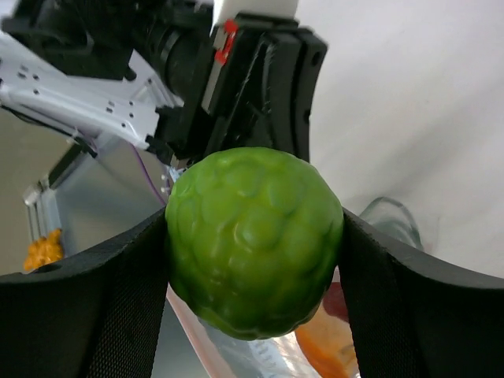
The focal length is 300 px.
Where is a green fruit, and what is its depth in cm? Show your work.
Location: (254, 216)
Opposite edges: (254, 148), (254, 339)
Span in the image = 339 - 148 = 191 px
Physical span ≈ 7.2 cm
Depth = focal length * physical span / span in the image = 300 * 7.2 / 191 = 11.3 cm
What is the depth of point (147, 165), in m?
0.711
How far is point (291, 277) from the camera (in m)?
0.104
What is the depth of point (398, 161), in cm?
44.3
